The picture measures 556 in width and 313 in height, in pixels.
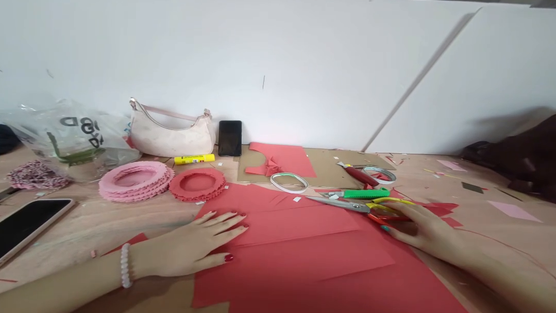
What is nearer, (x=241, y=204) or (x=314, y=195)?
(x=241, y=204)

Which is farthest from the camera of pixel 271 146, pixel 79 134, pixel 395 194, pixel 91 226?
pixel 271 146

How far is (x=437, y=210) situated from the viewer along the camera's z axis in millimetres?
433

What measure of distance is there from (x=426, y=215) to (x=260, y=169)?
1.104 ft

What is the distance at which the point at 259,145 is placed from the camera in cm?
59.2

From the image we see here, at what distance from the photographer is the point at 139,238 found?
23.4cm

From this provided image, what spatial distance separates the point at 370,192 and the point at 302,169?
0.568 feet

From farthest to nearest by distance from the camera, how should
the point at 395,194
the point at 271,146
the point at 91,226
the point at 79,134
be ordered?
the point at 271,146, the point at 395,194, the point at 79,134, the point at 91,226

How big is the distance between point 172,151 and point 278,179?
0.33 metres

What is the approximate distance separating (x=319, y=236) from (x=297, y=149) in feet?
1.23

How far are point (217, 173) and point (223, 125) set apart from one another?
9.17 inches

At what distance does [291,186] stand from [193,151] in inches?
12.13

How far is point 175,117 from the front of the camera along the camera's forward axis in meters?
0.49

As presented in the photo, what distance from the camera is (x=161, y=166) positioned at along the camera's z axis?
1.208ft

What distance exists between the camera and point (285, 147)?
60.8 centimetres

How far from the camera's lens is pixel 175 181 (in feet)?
1.15

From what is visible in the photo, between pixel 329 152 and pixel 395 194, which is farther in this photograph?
pixel 329 152

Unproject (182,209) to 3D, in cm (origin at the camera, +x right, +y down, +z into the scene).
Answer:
(-19.4, 14.5, 30.1)

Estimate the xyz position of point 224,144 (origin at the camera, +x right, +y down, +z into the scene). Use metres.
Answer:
(-0.179, -0.053, 0.517)

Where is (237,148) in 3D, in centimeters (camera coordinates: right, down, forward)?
(-13.4, -3.5, 52.3)

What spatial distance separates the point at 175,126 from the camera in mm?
493

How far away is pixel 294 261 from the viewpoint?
257 millimetres

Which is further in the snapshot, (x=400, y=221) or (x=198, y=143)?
(x=198, y=143)
